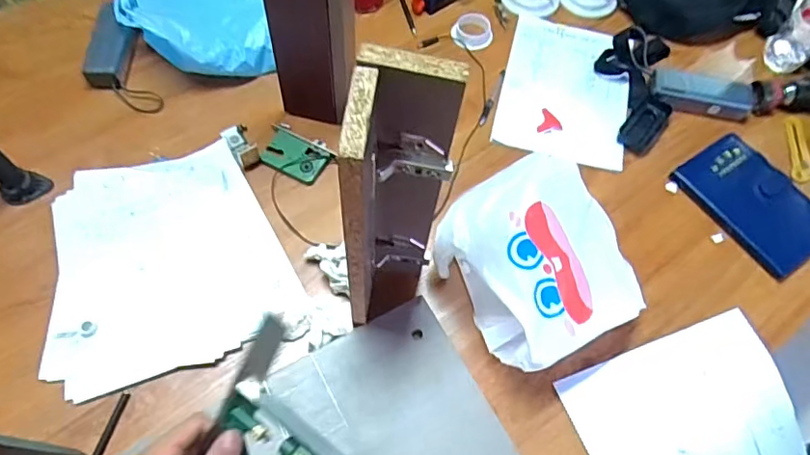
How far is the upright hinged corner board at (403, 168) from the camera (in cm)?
56.9
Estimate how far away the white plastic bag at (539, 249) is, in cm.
69.3
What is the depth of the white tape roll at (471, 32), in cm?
97.4
